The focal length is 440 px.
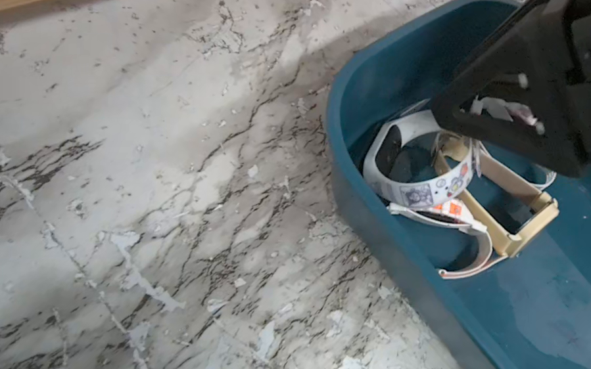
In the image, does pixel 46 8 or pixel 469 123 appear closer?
pixel 469 123

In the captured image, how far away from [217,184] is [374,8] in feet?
0.519

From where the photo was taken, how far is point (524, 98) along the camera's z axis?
0.516ft

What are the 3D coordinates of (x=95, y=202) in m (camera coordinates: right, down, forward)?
(-0.085, 0.007, 0.238)

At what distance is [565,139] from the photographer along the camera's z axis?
0.140 meters

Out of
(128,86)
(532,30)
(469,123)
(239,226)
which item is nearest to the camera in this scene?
(532,30)

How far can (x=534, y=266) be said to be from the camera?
233 mm

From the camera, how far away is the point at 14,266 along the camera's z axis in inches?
8.90

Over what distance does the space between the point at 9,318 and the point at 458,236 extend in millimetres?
200

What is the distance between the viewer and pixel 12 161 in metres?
0.244

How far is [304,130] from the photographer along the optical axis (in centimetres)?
26.1

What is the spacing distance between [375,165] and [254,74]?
97mm

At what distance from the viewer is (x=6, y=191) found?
0.239m

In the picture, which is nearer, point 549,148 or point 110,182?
point 549,148

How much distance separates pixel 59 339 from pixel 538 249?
0.234 metres

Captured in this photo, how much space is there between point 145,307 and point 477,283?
6.28 inches

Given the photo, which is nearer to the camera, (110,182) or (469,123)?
(469,123)

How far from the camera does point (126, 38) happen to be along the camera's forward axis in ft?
0.904

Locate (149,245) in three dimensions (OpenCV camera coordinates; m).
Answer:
(-0.061, 0.026, 0.232)

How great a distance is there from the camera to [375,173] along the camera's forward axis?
0.216m

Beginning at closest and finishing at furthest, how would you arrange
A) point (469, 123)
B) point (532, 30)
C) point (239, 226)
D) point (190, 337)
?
point (532, 30) < point (469, 123) < point (190, 337) < point (239, 226)

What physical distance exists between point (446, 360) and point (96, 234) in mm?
172

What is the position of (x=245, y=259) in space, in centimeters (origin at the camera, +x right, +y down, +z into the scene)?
(-2.0, 3.4, 23.2)
